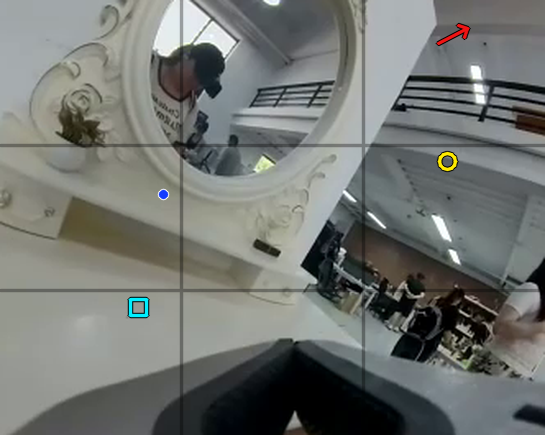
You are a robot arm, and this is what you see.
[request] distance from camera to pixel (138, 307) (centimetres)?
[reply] 29 cm.
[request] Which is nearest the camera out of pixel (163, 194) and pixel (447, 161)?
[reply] Pixel (163, 194).
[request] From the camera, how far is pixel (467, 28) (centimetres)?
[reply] 253 cm.
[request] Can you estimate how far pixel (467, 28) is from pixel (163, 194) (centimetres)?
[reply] 471 cm.
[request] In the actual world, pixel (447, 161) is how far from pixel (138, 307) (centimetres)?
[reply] 300 cm.
